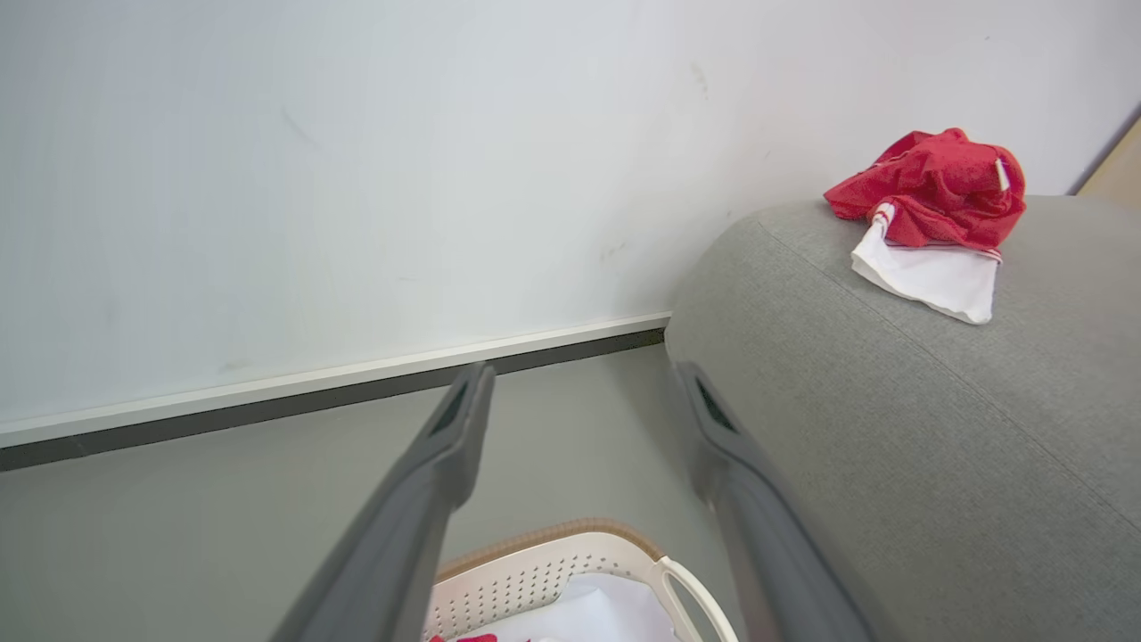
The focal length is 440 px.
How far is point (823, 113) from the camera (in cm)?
61.3
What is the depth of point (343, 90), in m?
0.379
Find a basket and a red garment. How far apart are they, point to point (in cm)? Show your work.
Basket: pixel (504, 580), depth ~ 37.7 cm
Red garment: pixel (932, 175), depth ~ 38.3 cm
Offset across the image ~ 52.9 cm
Depth offset = 38.3 - 37.7 = 0.6 cm
Total distance = sqrt(offset across the image**2 + depth offset**2) = sqrt(52.9**2 + 0.6**2) = 52.9 cm
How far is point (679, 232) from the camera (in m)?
0.659
